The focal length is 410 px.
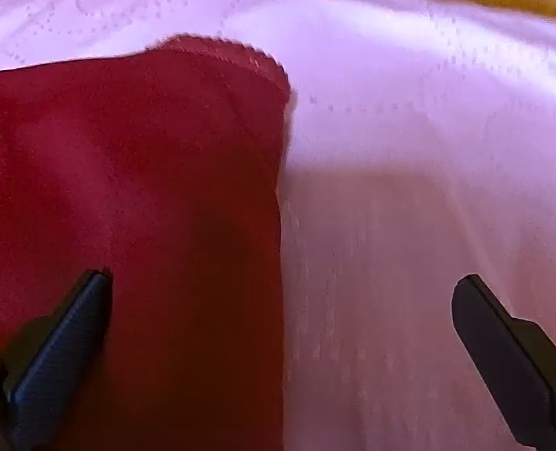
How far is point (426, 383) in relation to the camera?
0.421ft

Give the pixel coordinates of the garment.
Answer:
(52, 186)

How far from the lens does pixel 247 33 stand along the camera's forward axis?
247 mm

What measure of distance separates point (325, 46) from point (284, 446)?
0.215 m

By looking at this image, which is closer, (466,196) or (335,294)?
(335,294)

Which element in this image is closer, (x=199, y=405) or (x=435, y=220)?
(x=199, y=405)

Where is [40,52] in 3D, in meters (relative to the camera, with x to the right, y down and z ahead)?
(-0.174, -0.118, 0.247)

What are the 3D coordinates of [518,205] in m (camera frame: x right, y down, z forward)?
(0.114, -0.006, 0.175)

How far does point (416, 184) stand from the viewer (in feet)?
0.582

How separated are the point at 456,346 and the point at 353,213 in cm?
6.7

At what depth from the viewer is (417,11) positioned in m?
0.271

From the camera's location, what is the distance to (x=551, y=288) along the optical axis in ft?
0.493

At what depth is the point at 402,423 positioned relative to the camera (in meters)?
0.120

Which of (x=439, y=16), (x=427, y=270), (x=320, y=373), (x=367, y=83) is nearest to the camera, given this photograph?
(x=320, y=373)

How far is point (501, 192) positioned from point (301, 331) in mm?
118

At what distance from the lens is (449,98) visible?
21.6 centimetres

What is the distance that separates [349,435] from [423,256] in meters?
0.075

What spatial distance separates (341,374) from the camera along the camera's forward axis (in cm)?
13.0
